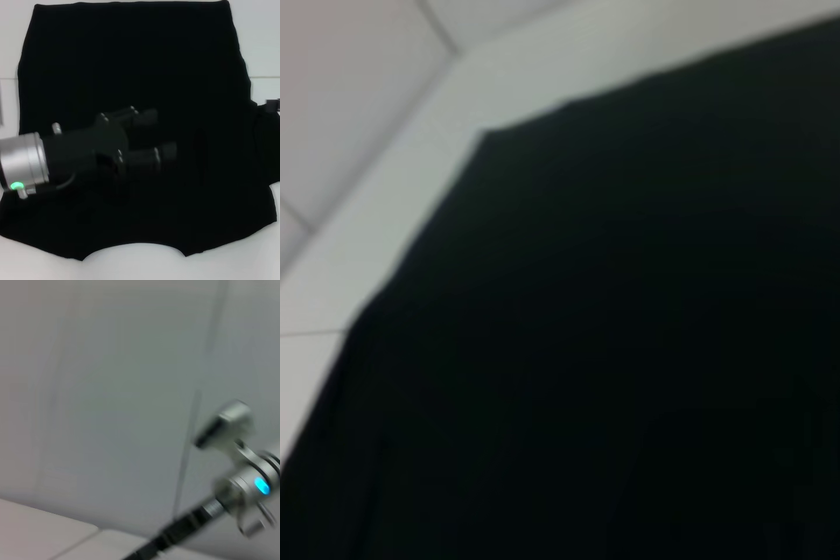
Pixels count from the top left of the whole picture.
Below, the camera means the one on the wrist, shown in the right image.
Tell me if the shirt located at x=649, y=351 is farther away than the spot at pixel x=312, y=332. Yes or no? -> No.
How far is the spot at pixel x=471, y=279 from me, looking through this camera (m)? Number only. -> 0.639
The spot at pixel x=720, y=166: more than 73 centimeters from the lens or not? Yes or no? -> No.
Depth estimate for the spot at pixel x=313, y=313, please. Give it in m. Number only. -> 0.799
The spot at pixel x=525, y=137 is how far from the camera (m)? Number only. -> 0.813
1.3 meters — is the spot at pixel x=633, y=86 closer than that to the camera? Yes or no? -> Yes.
